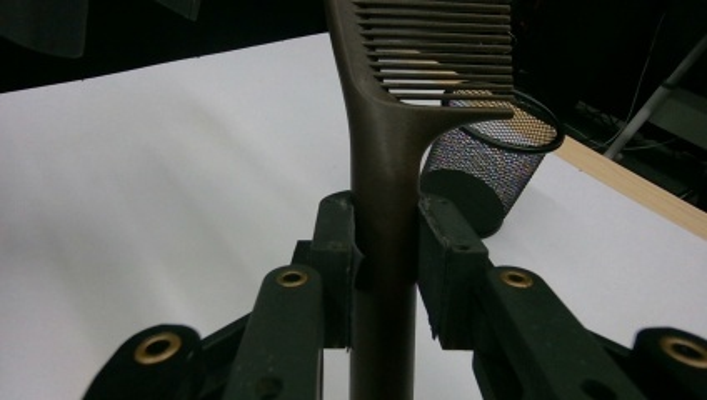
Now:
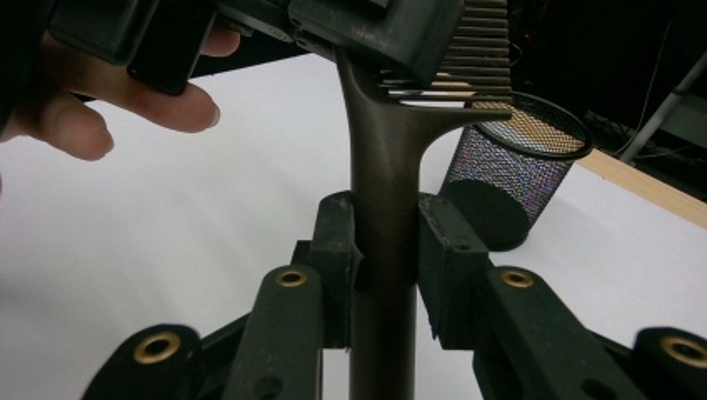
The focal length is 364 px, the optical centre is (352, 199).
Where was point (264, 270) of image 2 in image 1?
[245, 253]
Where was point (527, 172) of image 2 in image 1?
[504, 163]
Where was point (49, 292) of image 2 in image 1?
[33, 271]
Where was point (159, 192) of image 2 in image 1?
[143, 175]
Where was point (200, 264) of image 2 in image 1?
[183, 246]
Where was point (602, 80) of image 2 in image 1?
[594, 71]
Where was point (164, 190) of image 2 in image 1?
[148, 173]
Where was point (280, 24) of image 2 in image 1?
moved
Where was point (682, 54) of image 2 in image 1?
[674, 47]
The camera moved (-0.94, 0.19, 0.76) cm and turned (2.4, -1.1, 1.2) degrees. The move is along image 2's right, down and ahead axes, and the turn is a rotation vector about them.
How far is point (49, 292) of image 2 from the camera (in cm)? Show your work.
Same point in image 1: (33, 271)
Lens distortion: small
Without the rotation = (33, 271) rotated by (-2.4, 1.1, -1.2) degrees = (44, 292)
Shift in x = 44 - 49 = -5 px, too small to triangulate
Depth ≈ 22.5 cm
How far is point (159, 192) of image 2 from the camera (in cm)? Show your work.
Same point in image 1: (143, 175)
Lens distortion: small
Without the rotation = (143, 175) rotated by (-2.4, 1.1, -1.2) degrees = (152, 195)
Shift in x = 152 - 159 = -7 px, too small to triangulate
Depth ≈ 29.8 cm
